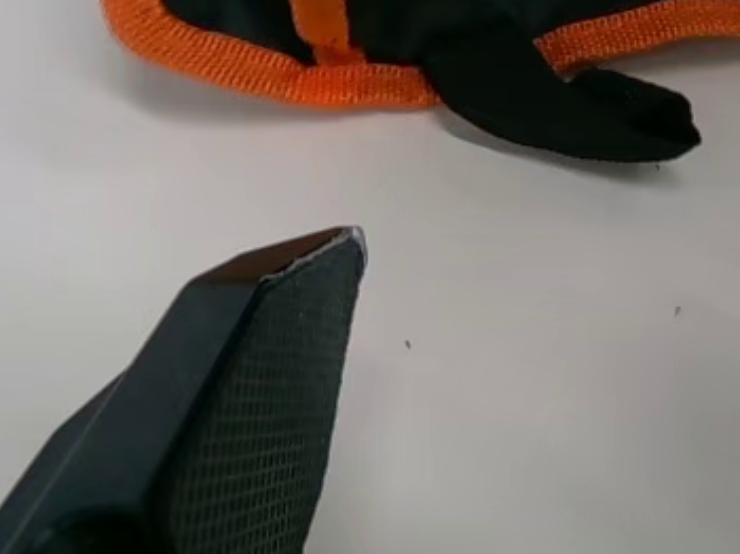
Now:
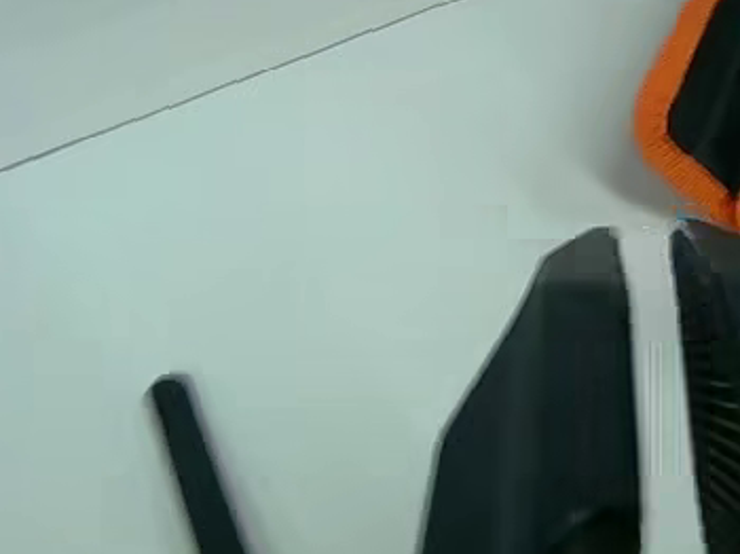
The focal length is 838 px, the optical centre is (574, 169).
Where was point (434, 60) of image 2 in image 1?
out of view
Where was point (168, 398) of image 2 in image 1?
out of view
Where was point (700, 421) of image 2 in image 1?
on the gripper
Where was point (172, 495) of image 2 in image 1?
out of view
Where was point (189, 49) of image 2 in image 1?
out of view
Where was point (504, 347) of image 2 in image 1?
on the gripper
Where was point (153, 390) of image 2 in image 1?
out of view
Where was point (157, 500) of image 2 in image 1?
out of view
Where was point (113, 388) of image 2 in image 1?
out of view
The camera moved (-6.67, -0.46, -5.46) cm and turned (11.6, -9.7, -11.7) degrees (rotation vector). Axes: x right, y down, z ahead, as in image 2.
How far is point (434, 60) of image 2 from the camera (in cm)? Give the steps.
Match in image 1: out of view, so can't triangulate
Depth: about 27.9 cm
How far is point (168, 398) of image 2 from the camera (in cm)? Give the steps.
Match in image 1: out of view, so can't triangulate
Depth: about 17.6 cm
